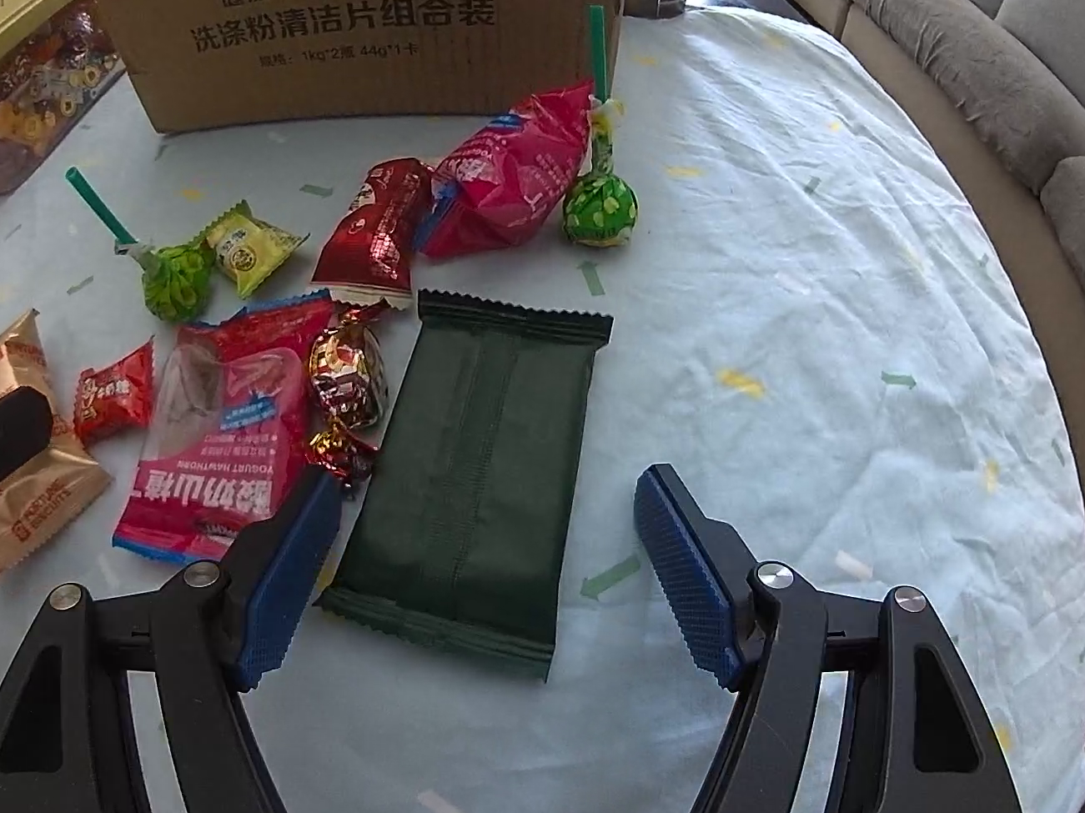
The span of the dark green packet at (454, 552) from edge to edge is 4.6 centimeters.
Of the snack packet at (496, 187) and the dark green packet at (454, 552), the one with the larger depth is the snack packet.
The direct distance between the snack packet at (496, 187) and the dark green packet at (454, 552) works out to 9.3 centimeters.
